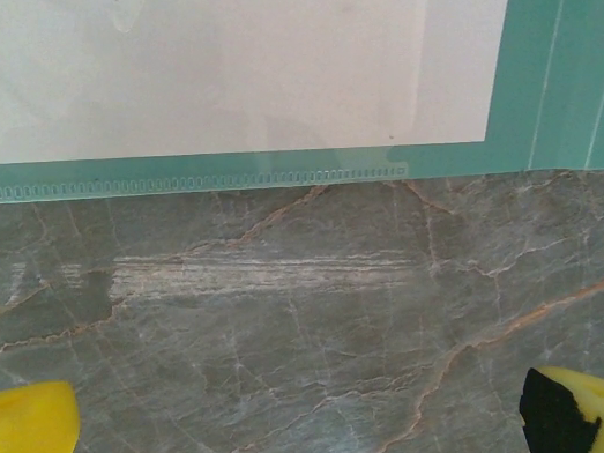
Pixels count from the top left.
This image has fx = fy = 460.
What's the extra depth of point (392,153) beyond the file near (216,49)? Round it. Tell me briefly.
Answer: by 2cm
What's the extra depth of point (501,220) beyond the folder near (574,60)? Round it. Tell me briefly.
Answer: by 2cm
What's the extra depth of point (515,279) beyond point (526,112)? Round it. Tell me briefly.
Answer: by 3cm
